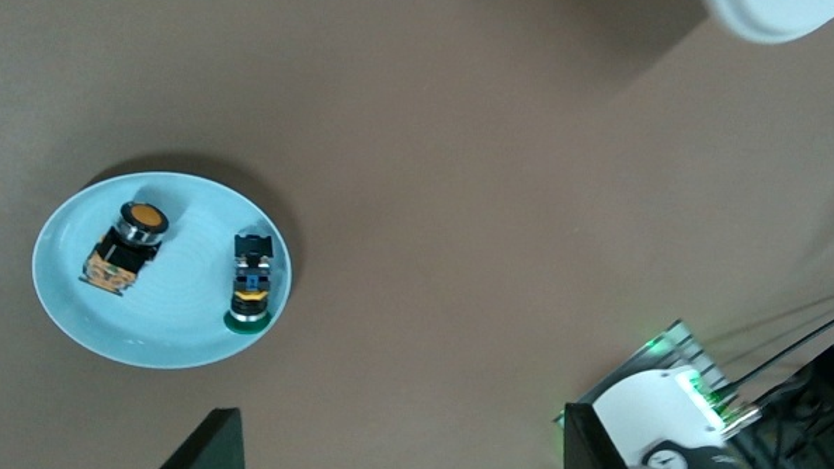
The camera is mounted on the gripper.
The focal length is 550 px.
L/R offset from the fingertips to the orange switch at (128,243) - 22 cm to the left.
the orange switch at (128,243) ahead of fingertips along the approach axis - 23 cm.
